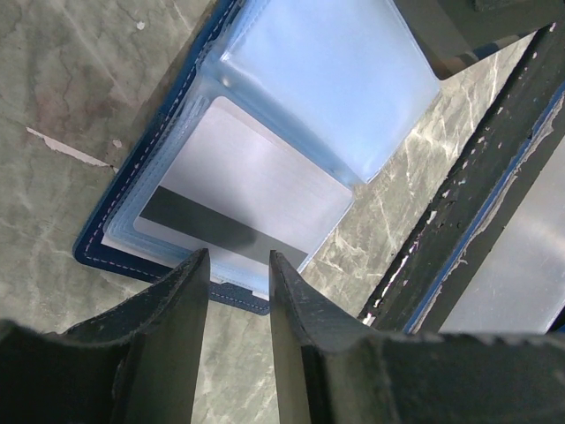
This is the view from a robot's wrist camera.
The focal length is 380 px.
- Let me know whether the surface at (x=288, y=94) is farther from the camera than 20 cm. Answer yes or no.
- no
- Who's closer to the camera, the surface at (x=387, y=106) or the surface at (x=481, y=120)?
- the surface at (x=387, y=106)
- Need depth of the surface at (x=538, y=95) from the camera. I need it in cm. Roughly is fine.
- 28 cm
